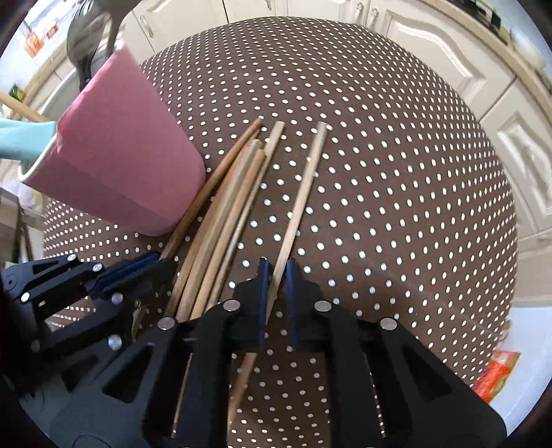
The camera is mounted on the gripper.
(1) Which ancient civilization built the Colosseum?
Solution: The Romans
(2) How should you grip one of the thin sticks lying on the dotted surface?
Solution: Gently, near its middle
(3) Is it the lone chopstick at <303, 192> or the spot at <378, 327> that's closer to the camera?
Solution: The spot at <378, 327>
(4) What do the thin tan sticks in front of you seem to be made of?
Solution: They seem to be made of wood.
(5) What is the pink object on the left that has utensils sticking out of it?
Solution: A utensil holder
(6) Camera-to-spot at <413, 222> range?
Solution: 12.6 centimetres
